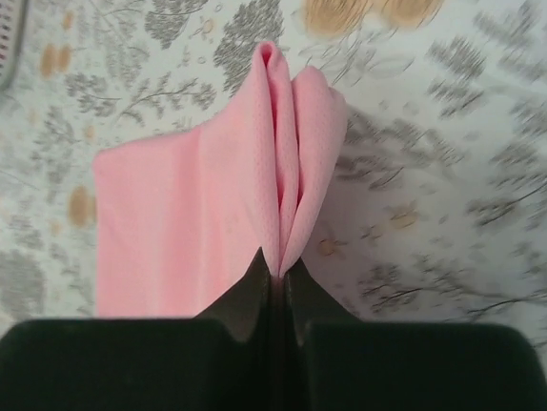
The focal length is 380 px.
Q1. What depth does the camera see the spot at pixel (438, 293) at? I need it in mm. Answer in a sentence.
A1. In camera coordinates, the spot at pixel (438, 293) has a depth of 155mm.

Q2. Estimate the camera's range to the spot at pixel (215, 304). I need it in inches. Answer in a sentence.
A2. The z-distance from the camera to the spot at pixel (215, 304) is 3.5in.

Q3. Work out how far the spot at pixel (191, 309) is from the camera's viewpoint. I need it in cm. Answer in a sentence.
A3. The spot at pixel (191, 309) lies at roughly 22.0cm from the camera.

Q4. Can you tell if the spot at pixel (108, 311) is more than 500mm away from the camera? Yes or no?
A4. no

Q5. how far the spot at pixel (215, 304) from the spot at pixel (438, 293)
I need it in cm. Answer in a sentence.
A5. The estimated distance from the spot at pixel (438, 293) to the spot at pixel (215, 304) is 10.7cm.

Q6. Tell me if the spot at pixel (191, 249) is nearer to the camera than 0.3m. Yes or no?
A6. yes

